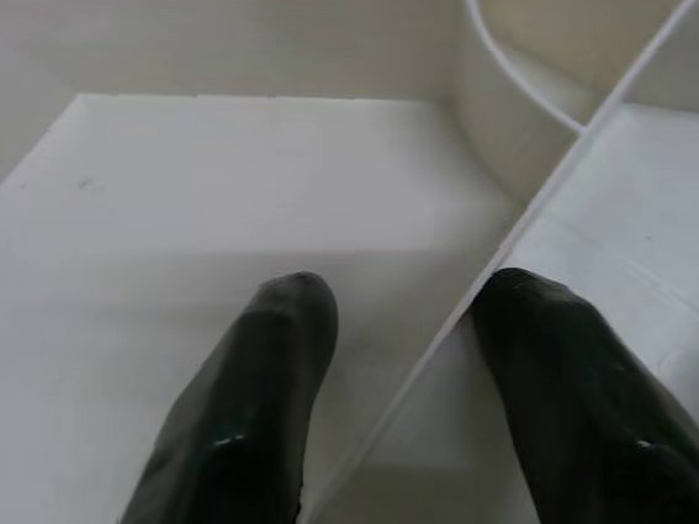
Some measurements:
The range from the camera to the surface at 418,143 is 12 centimetres.
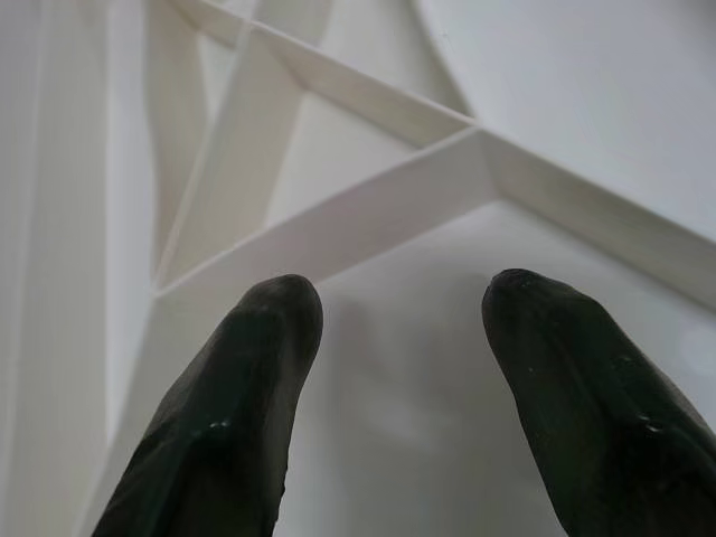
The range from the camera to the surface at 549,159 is 10 centimetres.
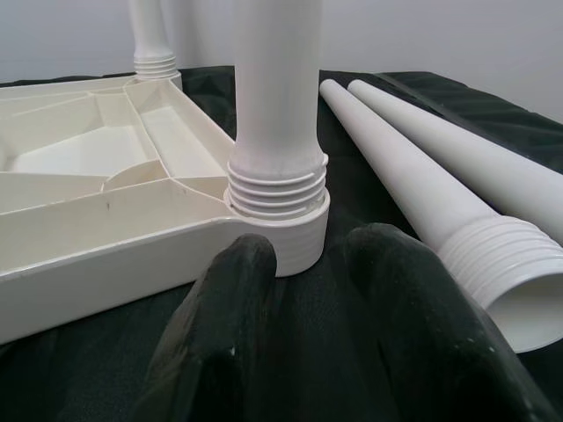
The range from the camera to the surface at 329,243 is 19 centimetres.
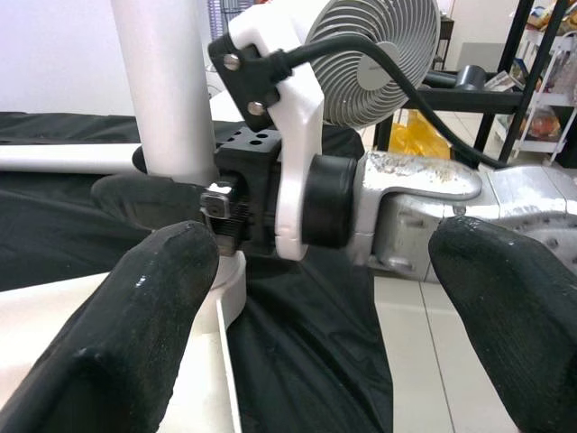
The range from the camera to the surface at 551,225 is 15 centimetres.
